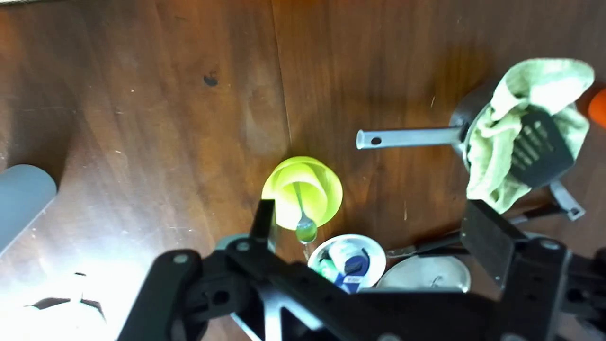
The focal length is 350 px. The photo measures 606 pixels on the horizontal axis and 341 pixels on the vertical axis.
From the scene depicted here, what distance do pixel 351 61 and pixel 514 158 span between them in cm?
27.0

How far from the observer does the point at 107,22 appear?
438 millimetres

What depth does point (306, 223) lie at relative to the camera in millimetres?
479

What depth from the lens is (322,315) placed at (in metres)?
0.079

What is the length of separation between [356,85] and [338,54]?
51 mm

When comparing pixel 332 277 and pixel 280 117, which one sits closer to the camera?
pixel 280 117

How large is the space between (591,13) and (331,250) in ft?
1.694

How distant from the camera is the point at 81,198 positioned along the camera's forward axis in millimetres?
541

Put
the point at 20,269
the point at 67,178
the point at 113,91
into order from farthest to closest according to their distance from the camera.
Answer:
the point at 20,269, the point at 67,178, the point at 113,91

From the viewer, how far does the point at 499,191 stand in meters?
0.512

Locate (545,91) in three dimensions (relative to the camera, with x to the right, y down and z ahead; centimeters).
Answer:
(29.6, -10.1, 43.0)

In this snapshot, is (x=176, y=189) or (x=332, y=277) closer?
(x=176, y=189)

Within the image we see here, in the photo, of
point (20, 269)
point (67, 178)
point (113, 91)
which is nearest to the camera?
point (113, 91)

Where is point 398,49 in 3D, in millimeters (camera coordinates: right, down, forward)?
(129, -171, 484)

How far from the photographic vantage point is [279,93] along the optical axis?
494 mm

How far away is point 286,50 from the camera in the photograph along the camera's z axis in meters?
0.471

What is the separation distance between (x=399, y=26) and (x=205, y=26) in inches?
10.14

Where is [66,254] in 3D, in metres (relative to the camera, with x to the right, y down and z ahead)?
(-0.402, 0.137, 0.585)

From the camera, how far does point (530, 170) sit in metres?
0.493

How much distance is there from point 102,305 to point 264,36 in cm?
56.1

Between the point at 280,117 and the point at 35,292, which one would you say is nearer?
the point at 280,117

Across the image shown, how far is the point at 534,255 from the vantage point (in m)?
0.109

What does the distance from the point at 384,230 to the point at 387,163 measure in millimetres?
133
